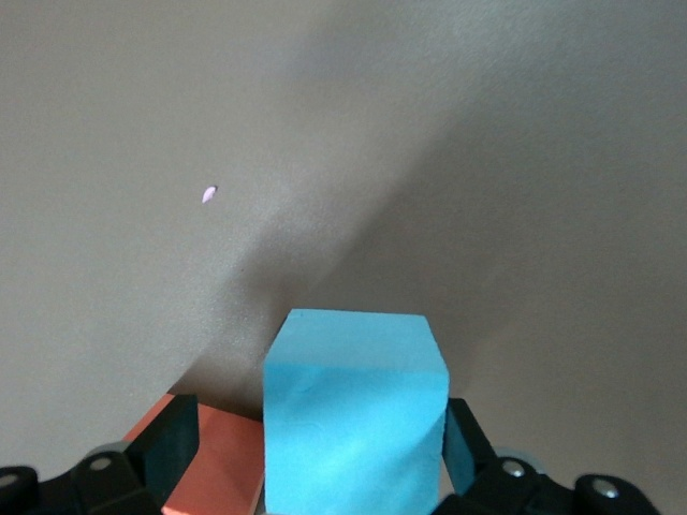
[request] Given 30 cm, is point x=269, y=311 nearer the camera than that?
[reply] Yes
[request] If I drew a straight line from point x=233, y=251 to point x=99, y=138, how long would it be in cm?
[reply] 7.6 cm
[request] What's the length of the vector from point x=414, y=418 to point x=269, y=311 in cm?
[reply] 8.6 cm
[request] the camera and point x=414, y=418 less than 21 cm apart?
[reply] Yes
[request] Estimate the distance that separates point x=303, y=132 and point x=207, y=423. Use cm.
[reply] 13.9 cm
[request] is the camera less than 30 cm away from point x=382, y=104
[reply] Yes
